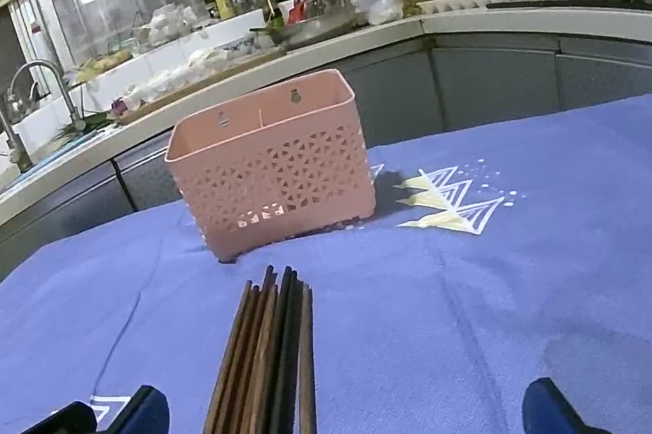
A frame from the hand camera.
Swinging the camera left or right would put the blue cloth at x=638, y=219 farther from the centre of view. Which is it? Left
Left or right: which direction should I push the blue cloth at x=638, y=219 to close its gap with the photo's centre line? Left
